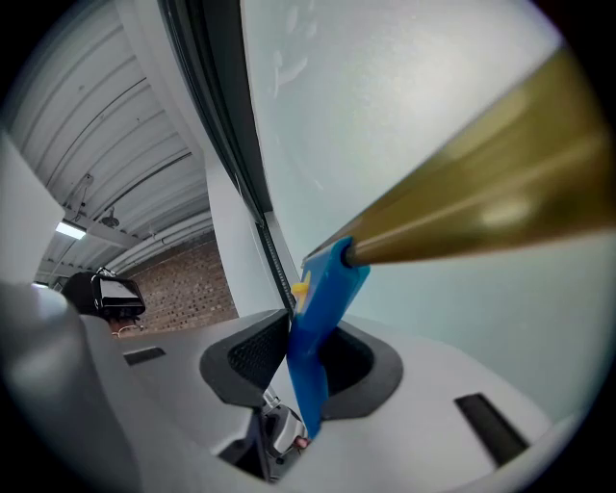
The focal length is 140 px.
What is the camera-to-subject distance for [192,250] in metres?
1.592

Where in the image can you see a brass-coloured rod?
(481,188)

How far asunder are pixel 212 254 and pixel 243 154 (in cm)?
170.4

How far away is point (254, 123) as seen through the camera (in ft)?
0.845

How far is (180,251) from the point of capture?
5.115 ft

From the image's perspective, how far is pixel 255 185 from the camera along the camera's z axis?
0.463 m

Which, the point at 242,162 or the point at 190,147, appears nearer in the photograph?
the point at 242,162

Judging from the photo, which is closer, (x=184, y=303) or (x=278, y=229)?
(x=278, y=229)

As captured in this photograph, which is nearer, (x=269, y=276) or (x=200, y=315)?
(x=269, y=276)

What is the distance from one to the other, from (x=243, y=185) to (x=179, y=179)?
4.725 feet

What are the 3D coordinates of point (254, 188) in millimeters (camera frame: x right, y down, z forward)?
(-187, -196, 472)

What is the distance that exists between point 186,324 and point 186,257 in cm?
86.9

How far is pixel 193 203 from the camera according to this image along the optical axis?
1.519 m

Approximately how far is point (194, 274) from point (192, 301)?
341 mm

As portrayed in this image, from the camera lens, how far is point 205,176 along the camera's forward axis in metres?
1.281

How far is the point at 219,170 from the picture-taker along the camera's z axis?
78.4cm

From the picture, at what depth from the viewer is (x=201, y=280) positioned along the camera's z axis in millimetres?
1540

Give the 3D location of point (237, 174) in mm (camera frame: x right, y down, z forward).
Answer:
(-183, -180, 333)
